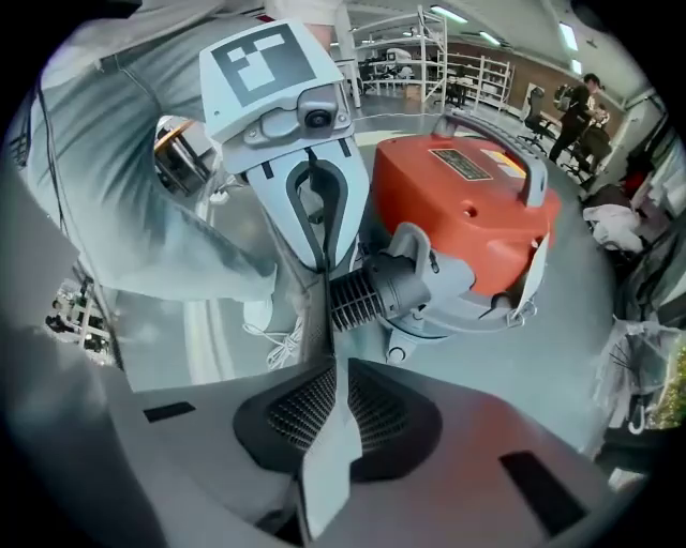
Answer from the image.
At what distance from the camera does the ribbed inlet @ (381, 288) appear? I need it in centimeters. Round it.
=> Around 14 cm.
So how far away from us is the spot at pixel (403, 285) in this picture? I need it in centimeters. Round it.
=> Around 14 cm.
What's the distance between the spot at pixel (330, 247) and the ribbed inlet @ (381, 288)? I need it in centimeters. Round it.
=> Around 6 cm.
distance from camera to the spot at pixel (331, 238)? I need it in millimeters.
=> Around 149 mm.
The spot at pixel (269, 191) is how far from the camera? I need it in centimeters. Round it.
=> Around 12 cm.
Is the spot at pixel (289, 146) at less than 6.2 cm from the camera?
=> No.
